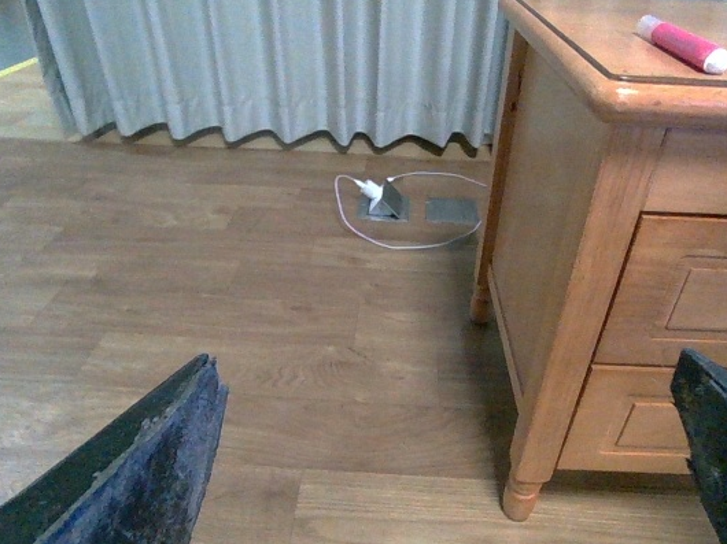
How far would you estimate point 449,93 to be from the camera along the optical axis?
144.0cm

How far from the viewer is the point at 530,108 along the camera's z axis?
59.4 centimetres

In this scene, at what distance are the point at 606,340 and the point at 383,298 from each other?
0.583 meters

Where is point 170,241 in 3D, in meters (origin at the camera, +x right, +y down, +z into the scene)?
(-0.399, -0.063, 1.153)

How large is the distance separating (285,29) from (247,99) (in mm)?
217

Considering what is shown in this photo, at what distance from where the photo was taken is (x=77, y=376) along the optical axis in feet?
2.800

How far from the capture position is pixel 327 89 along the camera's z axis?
57.43 inches

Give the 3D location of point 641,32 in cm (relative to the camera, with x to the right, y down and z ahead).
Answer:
(22.8, -19.7, 43.5)

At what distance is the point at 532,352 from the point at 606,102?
30.5 cm

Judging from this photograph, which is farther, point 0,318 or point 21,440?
point 0,318

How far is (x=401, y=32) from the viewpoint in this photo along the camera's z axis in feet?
4.426

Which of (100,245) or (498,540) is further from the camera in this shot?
(100,245)

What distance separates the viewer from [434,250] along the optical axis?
1.146 m

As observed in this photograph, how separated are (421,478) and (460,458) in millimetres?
62

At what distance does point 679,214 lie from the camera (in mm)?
387

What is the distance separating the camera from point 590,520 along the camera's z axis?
63.8cm

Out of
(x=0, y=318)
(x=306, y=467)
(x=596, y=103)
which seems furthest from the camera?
(x=0, y=318)

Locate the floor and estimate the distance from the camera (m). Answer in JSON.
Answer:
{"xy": [157, 276], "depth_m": 1.056}
